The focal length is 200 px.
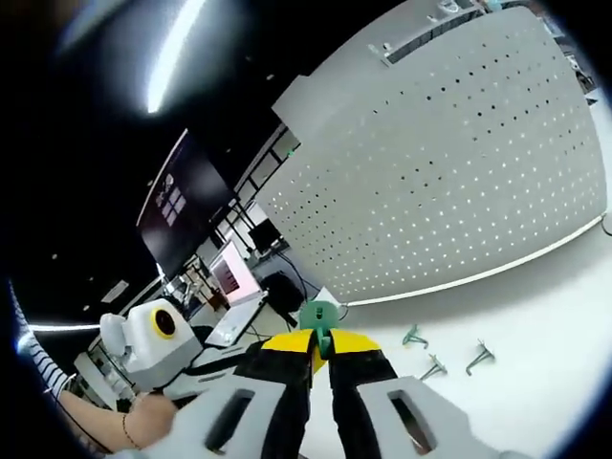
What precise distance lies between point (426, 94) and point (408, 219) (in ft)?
0.648

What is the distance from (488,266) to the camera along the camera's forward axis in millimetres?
260

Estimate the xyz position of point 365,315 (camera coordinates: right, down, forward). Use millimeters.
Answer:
(113, 190, 443)

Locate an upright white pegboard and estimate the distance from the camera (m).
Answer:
[449,153], 0.217 m

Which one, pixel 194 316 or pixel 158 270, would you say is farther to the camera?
pixel 158 270

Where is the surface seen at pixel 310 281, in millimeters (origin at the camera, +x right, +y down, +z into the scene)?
(-102, 615, 2604)

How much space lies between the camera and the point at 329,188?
35.3 cm

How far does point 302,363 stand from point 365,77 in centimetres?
293.2

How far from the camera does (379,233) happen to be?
351 mm

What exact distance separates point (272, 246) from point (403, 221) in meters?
2.986

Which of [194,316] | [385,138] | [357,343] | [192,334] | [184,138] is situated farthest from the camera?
[194,316]

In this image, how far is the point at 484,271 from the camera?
0.268 m

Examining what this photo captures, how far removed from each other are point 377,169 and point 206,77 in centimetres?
248.4

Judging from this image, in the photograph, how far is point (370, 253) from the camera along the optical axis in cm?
38.6

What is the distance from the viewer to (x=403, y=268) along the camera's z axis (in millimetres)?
364

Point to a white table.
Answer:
(535, 316)

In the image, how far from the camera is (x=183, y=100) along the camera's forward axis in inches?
62.07

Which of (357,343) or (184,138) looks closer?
(357,343)

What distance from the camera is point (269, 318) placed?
2.978 metres
